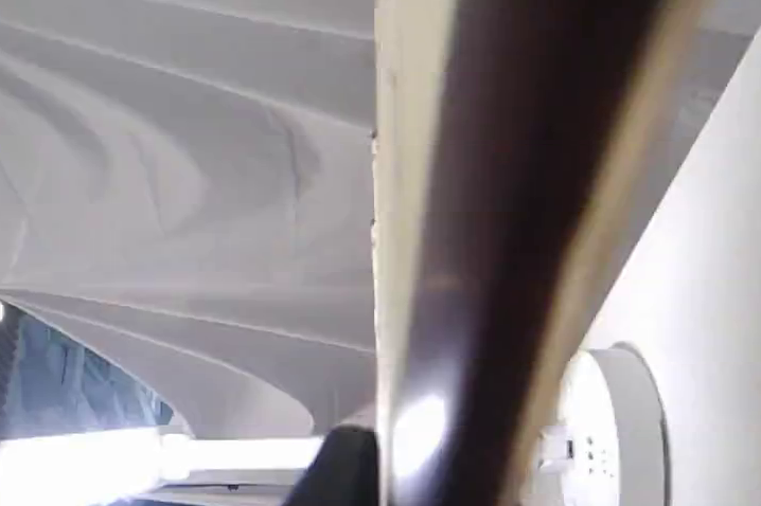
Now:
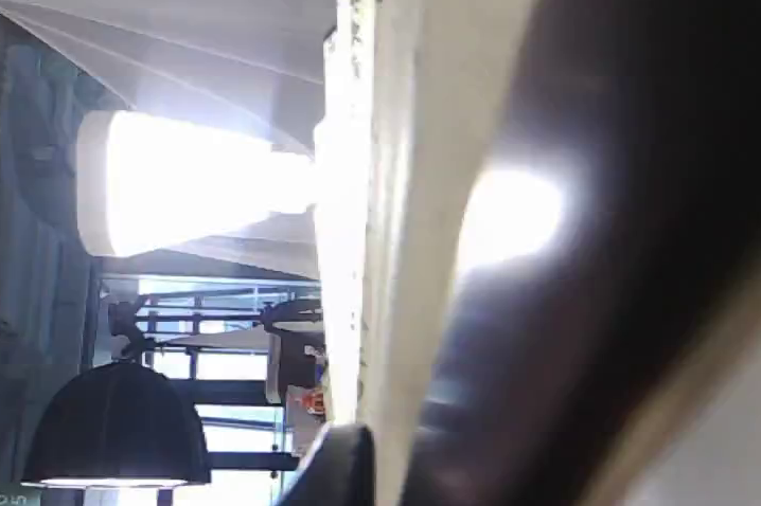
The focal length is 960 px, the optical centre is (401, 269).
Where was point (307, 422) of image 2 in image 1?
out of view
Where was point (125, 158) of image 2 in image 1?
[6, 469]
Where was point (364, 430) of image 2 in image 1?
on the gripper
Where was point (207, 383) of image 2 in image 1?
out of view
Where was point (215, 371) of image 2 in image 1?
out of view
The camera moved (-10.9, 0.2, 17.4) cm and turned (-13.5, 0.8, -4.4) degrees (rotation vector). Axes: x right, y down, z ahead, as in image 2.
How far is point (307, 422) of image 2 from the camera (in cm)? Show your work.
Match in image 1: out of view, so can't triangulate
Depth ≈ 365.4 cm
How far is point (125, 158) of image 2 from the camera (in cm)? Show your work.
Match in image 1: (6, 469)
Lens distortion: small
Corrected for the turn = (6, 469) rotated by (13.5, -0.8, 4.4) degrees = (-8, 210)
Disparity in x = -8 − 125 = -133 px
Pixels from centre = -8 − 401 = -409 px
Depth = (focal length × move right − pixels from centre × move ahead) ÷ disparity = (960 × (-10.9) − (-409) × 17.4) ÷ (-133) = (-10464 − (-7116.6)) ÷ (-133) = -3347.4 ÷ (-133) = 25.2 cm
